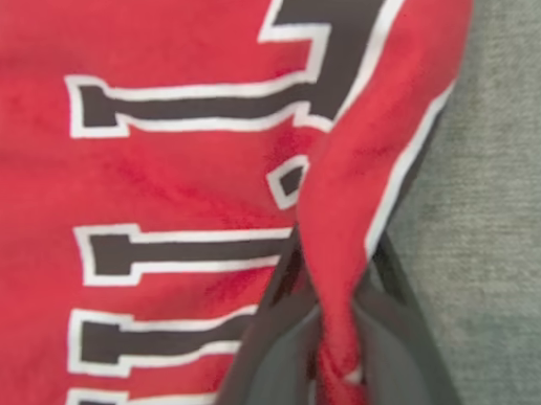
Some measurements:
Q: What's the z-distance of the surface at <532, 305> from the camera? Report lengths in cm. Format: JSON
A: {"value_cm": 9.6}
Q: Is the surface at <532, 307> nearer than 6 centimeters to the camera or not? Format: JSON
A: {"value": false}
Q: Estimate depth: the surface at <226, 210>. Report lengths in cm. Format: JSON
A: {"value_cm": 11.6}
